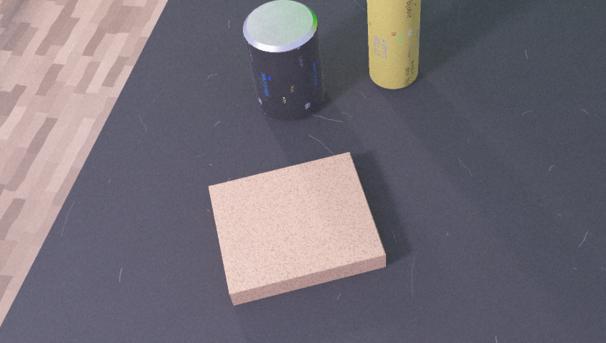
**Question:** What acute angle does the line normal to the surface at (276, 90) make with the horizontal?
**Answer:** 0 degrees.

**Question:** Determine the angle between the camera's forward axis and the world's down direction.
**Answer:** 37 degrees.

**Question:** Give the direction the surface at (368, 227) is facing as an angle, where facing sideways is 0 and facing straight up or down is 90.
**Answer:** 90 degrees.

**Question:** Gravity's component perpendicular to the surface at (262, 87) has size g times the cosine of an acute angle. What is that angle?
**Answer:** 90 degrees.

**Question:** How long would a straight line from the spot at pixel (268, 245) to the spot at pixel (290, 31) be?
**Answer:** 0.21 meters.

